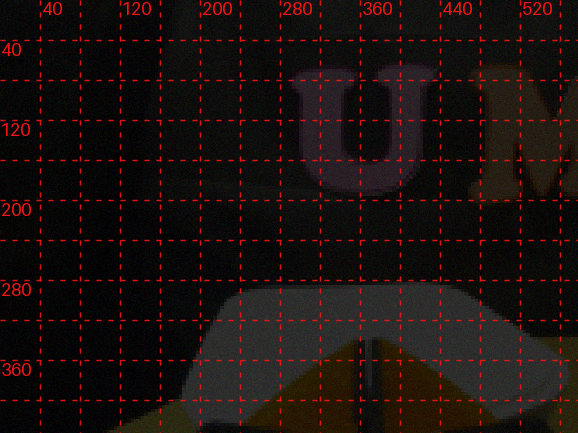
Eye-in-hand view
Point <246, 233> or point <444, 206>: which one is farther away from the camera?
My answer is point <246, 233>.

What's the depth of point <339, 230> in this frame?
About 69.5 centimeters from the camera.

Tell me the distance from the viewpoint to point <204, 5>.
It's roughly 75.0 centimeters from the lens.

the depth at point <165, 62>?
I'd estimate 77.4 centimeters.

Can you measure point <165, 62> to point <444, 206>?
They're about 76.8 centimeters apart.

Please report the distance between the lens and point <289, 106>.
Depth: 68.9 centimeters.

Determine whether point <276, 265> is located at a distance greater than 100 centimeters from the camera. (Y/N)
N

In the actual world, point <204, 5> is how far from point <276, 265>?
Just about 78.0 centimeters.

